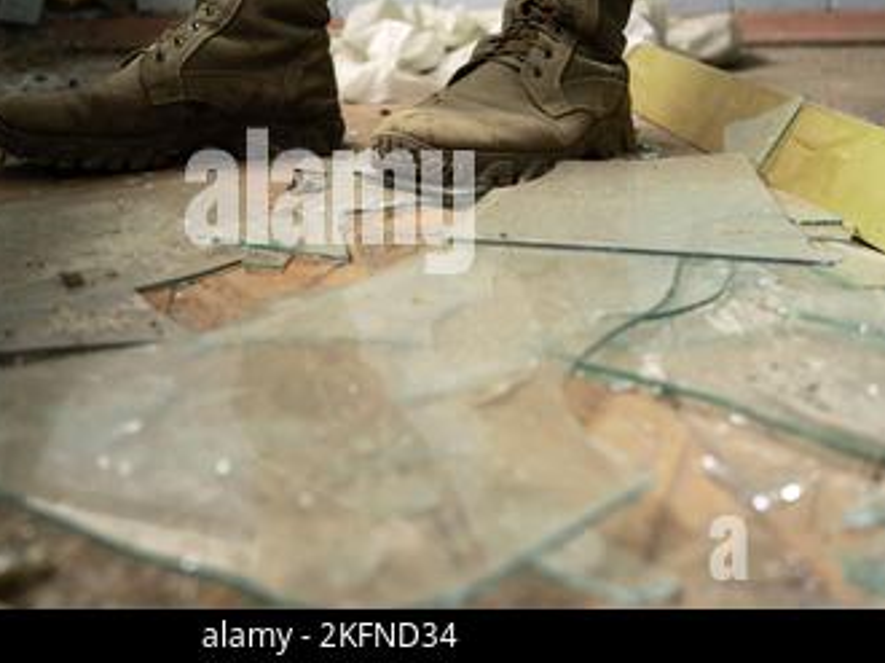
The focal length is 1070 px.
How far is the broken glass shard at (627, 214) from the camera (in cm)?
100.1
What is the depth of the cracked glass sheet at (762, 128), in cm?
129.4
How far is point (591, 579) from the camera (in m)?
0.506
